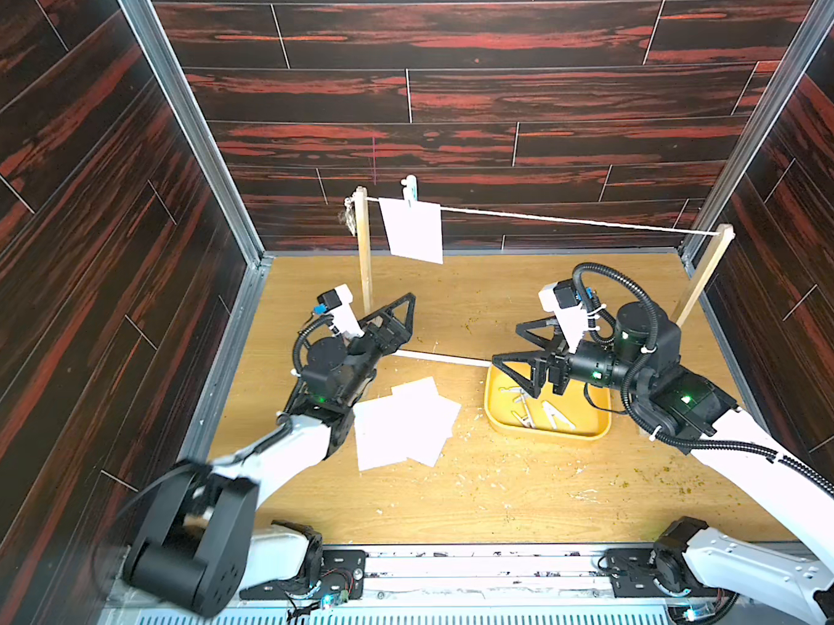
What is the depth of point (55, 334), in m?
0.638
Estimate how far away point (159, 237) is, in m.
0.865
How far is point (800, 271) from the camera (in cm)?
85.6
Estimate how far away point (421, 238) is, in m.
0.723
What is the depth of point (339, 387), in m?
0.668
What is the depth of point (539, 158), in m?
1.023
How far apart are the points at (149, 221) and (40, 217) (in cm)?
22.5
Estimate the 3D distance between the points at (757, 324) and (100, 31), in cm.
134.6
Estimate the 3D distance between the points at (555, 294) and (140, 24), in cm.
84.9
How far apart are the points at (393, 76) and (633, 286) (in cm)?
66.8
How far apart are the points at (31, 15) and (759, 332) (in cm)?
136.4
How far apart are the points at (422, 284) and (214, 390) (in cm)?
54.0
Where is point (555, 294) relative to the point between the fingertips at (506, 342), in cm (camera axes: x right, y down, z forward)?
5.4, -7.2, -8.5
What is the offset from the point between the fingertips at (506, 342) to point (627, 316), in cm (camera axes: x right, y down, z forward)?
13.0, -4.5, -13.2
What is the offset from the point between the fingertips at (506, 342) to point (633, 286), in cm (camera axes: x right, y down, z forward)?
10.0, -7.9, -22.1
